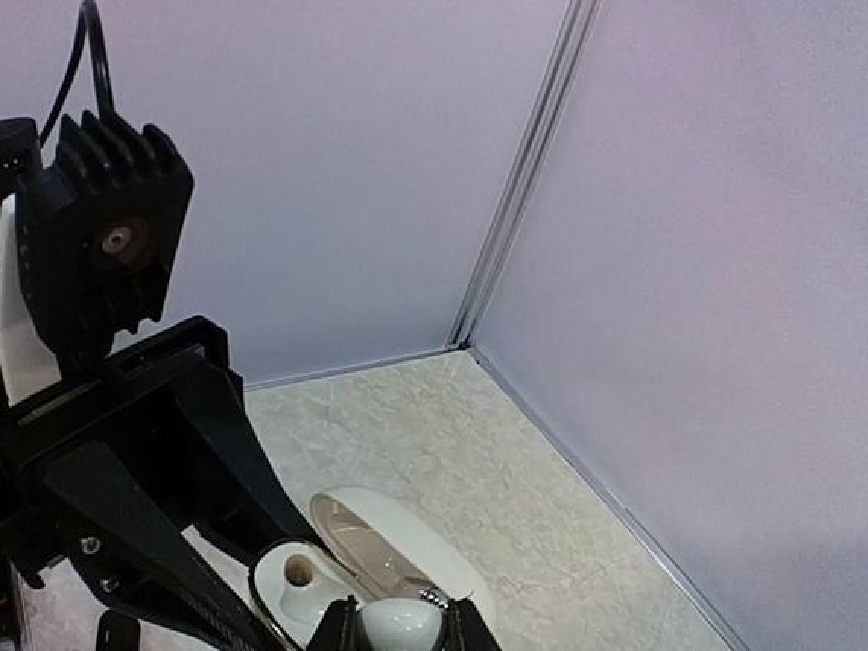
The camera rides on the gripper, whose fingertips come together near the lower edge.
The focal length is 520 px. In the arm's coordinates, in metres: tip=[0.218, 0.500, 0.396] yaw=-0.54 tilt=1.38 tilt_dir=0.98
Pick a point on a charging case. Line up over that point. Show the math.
Charging case: at (383, 554)
Going straight down, the gripper lands at: (400, 622)
Offset right in the image ≈ -0.003 m
Offset up in the image ≈ 0.017 m
Image right, in the arm's axes = (cos(yaw), sin(yaw)) = (cos(-0.54), sin(-0.54)) = (0.858, -0.514)
Image up, in the arm's axes = (-sin(yaw), cos(yaw)) = (0.514, 0.858)
Move = offset right × image right + offset up × image up = -0.003 × (0.858, -0.514) + 0.017 × (0.514, 0.858) = (0.006, 0.016) m
Goal = tip + move = (0.218, 0.500) + (0.006, 0.016) = (0.224, 0.516) m
Distance to move = √(0.006² + 0.016²) = 0.017 m
Lined up already (within 0.02 m)? 0.017 < 0.02, so yes
